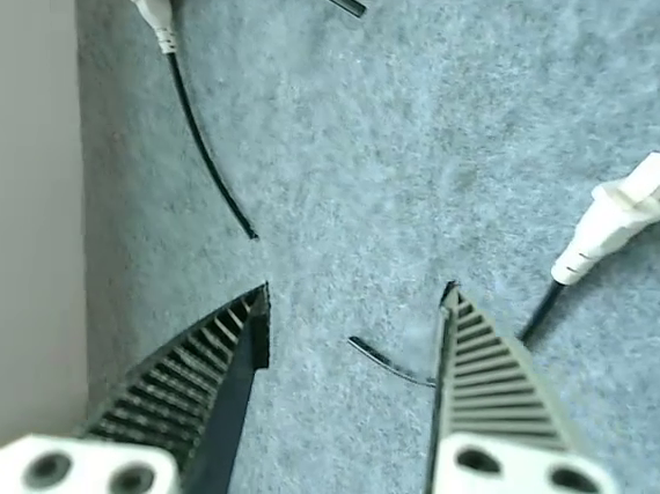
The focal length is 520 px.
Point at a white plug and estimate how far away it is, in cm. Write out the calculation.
Location: (628, 205)
Endpoints: (593, 196), (626, 242)
Apparent size = √((626 − 593)² + (242 − 196)²) = 57 px
Actual size ≈ 1.6 cm
Distance from the camera = focal length × actual size ÷ apparent size = 520 × 1.6 ÷ 57 = 14.6 cm
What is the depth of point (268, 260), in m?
0.30
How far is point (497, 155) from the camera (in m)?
0.18
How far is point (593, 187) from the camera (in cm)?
16.4
